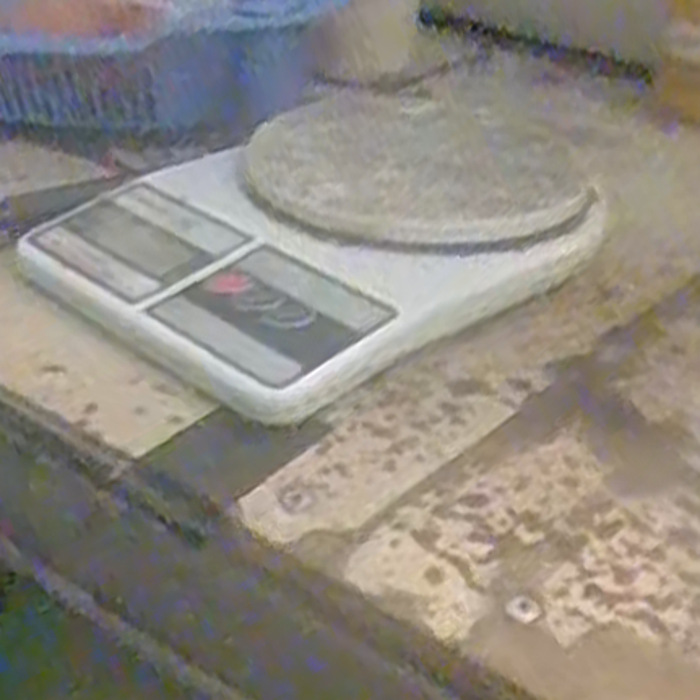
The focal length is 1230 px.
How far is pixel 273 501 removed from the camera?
34.4 cm

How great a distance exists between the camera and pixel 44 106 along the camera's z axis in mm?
572

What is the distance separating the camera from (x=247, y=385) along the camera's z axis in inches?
15.22

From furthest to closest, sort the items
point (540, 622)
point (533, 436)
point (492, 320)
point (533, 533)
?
point (492, 320) → point (533, 436) → point (533, 533) → point (540, 622)

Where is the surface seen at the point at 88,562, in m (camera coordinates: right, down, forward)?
(-0.089, 0.073, 0.415)

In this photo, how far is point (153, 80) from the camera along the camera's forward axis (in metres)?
0.57

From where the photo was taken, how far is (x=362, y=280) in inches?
16.56

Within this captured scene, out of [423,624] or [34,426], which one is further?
[34,426]

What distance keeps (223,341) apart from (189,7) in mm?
213

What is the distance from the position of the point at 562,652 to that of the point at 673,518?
0.234ft

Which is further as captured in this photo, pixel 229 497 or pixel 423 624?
pixel 229 497

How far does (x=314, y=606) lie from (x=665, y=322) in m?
0.19

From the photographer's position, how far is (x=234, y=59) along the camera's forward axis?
0.57m

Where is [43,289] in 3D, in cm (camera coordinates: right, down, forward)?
(-11.2, -2.2, 44.5)

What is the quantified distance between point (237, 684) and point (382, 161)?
20.7 cm

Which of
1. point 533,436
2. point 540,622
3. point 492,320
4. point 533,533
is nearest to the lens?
point 540,622

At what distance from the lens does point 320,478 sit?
35.5 cm

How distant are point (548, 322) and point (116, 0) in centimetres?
24.7

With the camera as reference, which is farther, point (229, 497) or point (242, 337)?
point (242, 337)

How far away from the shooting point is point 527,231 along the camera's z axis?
469mm

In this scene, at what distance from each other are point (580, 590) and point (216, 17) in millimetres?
343

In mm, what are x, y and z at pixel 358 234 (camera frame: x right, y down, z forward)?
(3, -40, 433)

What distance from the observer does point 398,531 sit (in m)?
0.34
